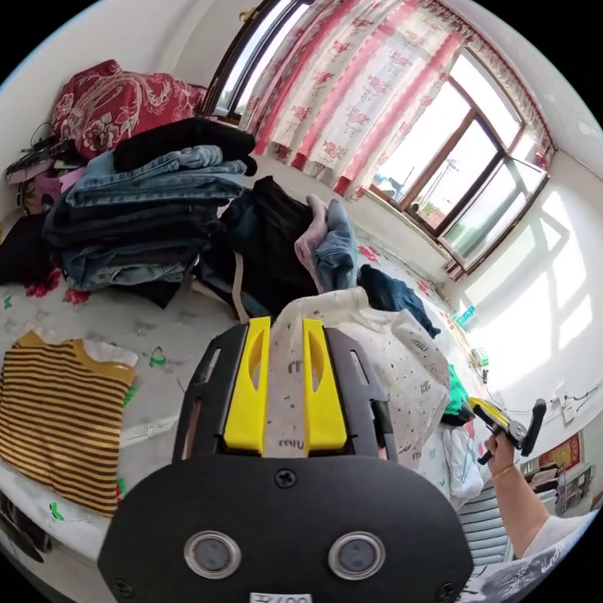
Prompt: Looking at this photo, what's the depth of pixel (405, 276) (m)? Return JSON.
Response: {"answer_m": 1.931}

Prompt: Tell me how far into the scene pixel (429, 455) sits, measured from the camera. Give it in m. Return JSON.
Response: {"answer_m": 0.578}

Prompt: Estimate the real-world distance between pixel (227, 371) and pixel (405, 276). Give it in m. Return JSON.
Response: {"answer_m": 2.171}

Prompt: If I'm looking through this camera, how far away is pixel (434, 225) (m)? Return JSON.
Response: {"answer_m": 2.224}

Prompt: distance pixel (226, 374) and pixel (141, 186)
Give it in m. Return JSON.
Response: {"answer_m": 0.441}

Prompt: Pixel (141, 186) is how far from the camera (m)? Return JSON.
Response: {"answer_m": 0.290}

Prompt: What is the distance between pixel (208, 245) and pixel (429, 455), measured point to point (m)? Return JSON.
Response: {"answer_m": 1.084}

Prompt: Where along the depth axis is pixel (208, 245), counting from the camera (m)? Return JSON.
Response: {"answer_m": 0.495}

